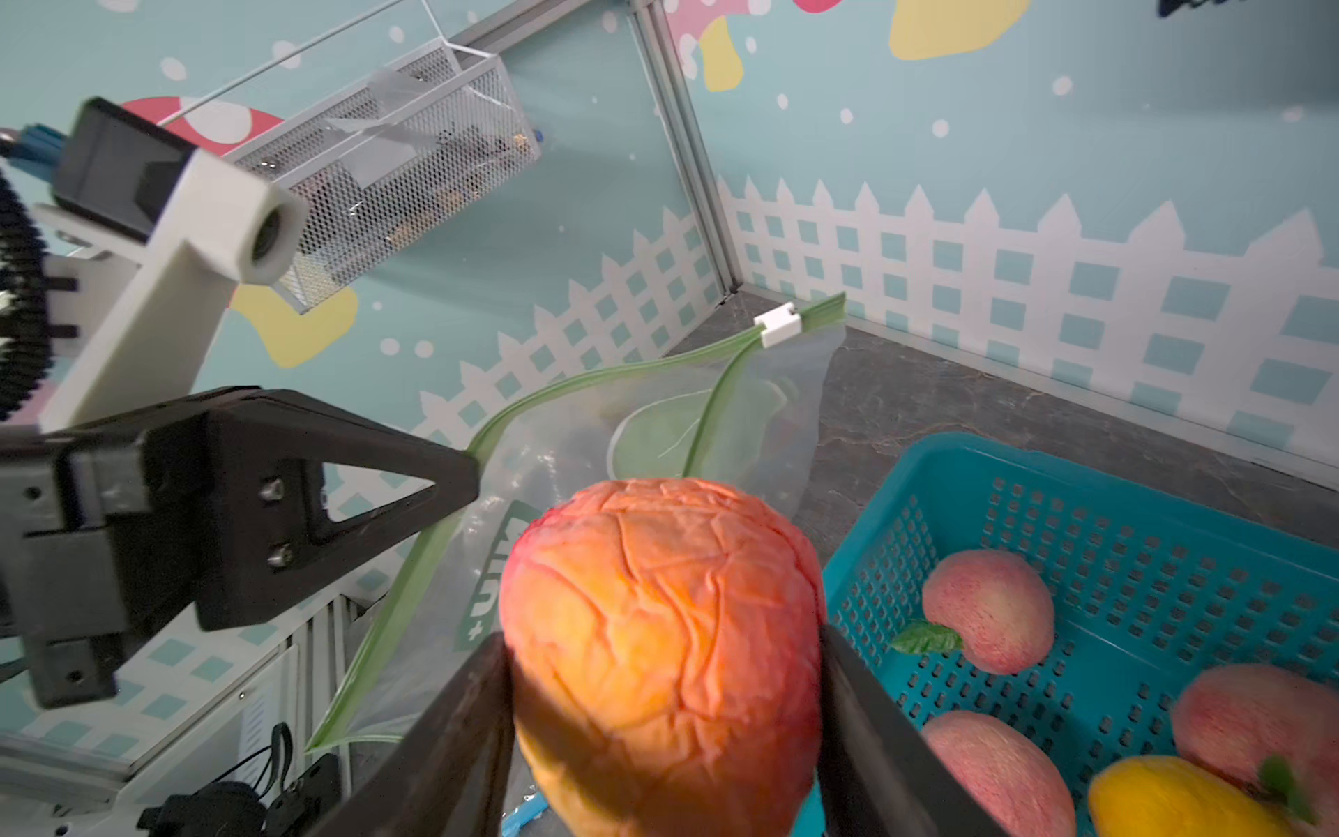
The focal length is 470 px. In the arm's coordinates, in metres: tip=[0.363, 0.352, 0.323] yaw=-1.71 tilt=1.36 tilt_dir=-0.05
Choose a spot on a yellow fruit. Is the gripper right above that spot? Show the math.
Yellow fruit: pixel (1151, 797)
Where the gripper would land: (662, 672)
Error right in the picture: about 0.150 m
Error up in the picture: about 0.022 m (measured in the arm's xy plane; from this camera angle, the point appears below the landing spot)
Picture right, in the arm's axes = (cos(yaw), sin(yaw)) = (cos(-1.71), sin(-1.71)) = (-0.139, -0.990)
Picture up, in the arm's axes = (-sin(yaw), cos(yaw)) = (0.990, -0.139)
Move = error right * picture right + error up * picture up = 0.150 * (-0.139, -0.990) + 0.022 * (0.990, -0.139) = (0.001, -0.152) m
New position = tip + move = (0.363, 0.352) + (0.001, -0.152) = (0.364, 0.200) m
Length of the move = sqrt(0.001^2 + (-0.152)^2) = 0.152 m
Lined up (within 0.02 m)? 0.152 >= 0.02, so no
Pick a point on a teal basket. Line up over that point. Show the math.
Teal basket: pixel (1183, 588)
Where the gripper would land: (662, 672)
Error right in the picture: about 0.219 m
Error up in the picture: about 0.103 m
Picture right, in the arm's axes = (cos(yaw), sin(yaw)) = (cos(-1.71), sin(-1.71)) = (-0.139, -0.990)
Picture up, in the arm's axes = (-sin(yaw), cos(yaw)) = (0.990, -0.139)
Move = error right * picture right + error up * picture up = 0.219 * (-0.139, -0.990) + 0.103 * (0.990, -0.139) = (0.072, -0.231) m
New position = tip + move = (0.363, 0.352) + (0.072, -0.231) = (0.435, 0.121) m
Length of the move = sqrt(0.072^2 + (-0.231)^2) = 0.242 m
Lined up before moving (within 0.02 m)? 0.242 >= 0.02, so no
